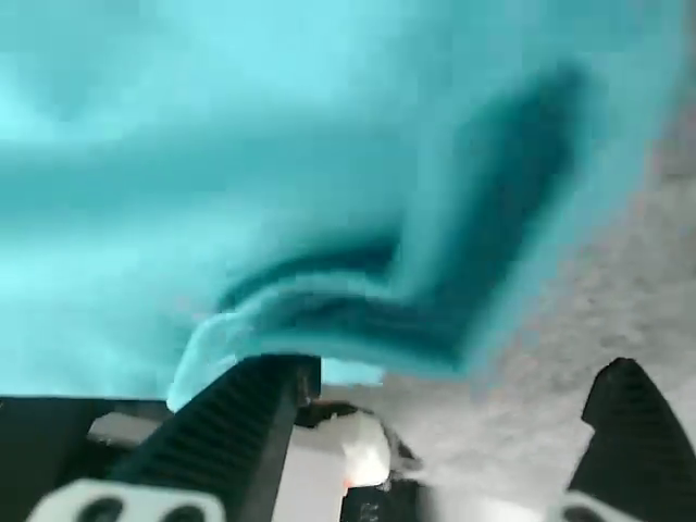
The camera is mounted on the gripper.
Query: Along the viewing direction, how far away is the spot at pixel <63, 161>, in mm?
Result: 121 millimeters
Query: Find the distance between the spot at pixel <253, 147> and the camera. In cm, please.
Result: 11.3 centimeters
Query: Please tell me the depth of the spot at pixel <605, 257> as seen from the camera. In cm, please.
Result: 13.1 centimeters
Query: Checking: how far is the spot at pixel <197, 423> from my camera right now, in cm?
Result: 9.1 centimeters
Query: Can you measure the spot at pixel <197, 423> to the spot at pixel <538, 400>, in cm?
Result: 15.3 centimeters
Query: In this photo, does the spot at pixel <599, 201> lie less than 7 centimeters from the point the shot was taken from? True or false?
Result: False
